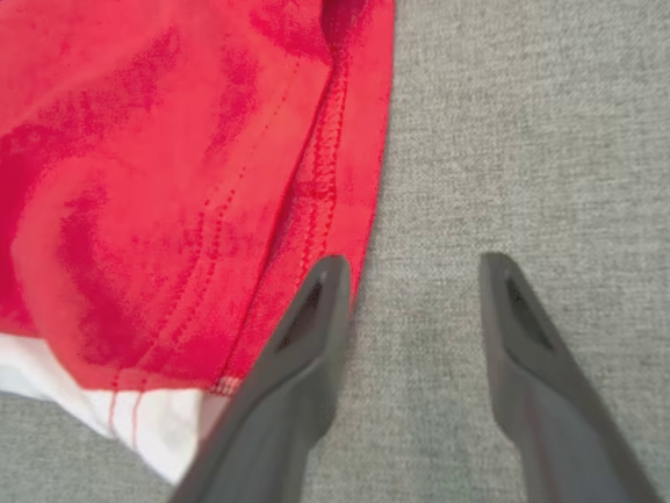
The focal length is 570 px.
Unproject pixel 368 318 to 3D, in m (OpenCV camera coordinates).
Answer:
(0.008, 0.015, 0.131)

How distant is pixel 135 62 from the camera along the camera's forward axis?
6.12 inches

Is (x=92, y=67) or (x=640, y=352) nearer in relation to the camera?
(x=640, y=352)

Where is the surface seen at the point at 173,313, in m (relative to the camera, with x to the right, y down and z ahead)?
(-0.039, 0.015, 0.144)

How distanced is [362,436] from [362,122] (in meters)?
0.07

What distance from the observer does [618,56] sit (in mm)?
115

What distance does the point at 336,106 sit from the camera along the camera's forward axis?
0.462ft

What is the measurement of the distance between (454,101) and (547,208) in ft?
0.11

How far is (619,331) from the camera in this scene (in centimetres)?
10.7

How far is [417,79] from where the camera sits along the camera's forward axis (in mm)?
136

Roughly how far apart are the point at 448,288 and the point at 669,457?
5.2 centimetres

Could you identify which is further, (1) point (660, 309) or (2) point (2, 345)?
(2) point (2, 345)

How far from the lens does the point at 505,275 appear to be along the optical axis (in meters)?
0.10

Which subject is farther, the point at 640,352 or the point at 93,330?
the point at 93,330

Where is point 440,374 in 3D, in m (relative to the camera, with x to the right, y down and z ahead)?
(0.023, 0.026, 0.122)

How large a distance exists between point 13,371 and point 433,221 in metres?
0.12

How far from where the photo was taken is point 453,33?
0.13 m

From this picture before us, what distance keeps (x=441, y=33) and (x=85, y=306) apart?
11.2cm

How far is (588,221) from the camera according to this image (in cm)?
11.3

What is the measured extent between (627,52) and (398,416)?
0.09m

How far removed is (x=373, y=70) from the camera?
0.14 m
